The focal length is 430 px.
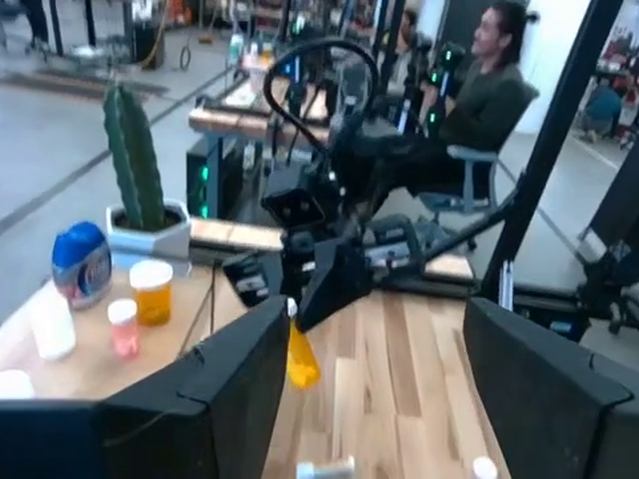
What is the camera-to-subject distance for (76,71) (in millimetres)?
4988

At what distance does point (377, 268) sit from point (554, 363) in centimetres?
31.1

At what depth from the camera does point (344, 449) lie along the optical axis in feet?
1.878

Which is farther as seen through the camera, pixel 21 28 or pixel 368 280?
pixel 21 28

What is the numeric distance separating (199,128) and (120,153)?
1.198 m

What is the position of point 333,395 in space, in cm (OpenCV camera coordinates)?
(2.2, 23.6, 64.7)

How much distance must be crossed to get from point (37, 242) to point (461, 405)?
2293 millimetres

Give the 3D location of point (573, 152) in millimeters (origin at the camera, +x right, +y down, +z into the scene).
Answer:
(3089, -1062, 5038)

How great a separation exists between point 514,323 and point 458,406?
64.4cm

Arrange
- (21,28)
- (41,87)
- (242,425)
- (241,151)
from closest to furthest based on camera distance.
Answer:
(242,425) < (241,151) < (41,87) < (21,28)

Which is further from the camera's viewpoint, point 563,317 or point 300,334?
point 563,317

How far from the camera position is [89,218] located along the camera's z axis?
2.496 metres

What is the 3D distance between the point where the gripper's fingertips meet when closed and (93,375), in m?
0.437

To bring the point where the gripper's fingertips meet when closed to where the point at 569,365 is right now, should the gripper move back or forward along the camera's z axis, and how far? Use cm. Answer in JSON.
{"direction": "back", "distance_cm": 4.2}

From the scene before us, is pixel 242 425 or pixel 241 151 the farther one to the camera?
pixel 241 151

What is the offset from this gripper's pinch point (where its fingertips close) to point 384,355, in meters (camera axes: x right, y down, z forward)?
(0.095, 0.180, 0.624)

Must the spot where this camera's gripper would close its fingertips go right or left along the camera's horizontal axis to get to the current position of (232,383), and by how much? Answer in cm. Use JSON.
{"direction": "left", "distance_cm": 3.0}

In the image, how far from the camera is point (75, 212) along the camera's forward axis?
8.326 feet

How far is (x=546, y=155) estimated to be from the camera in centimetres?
72.0

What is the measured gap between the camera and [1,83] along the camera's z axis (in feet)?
14.058

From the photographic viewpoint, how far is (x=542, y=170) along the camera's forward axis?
73.6 cm

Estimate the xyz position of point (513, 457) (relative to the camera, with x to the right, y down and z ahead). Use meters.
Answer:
(0.038, 0.042, 0.081)

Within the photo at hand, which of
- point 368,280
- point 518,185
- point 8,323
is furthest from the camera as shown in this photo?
point 518,185

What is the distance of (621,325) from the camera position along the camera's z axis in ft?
7.622

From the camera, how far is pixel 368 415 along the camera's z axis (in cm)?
62.3

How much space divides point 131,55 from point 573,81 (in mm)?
5457

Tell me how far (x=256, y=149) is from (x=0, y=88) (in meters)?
3.055
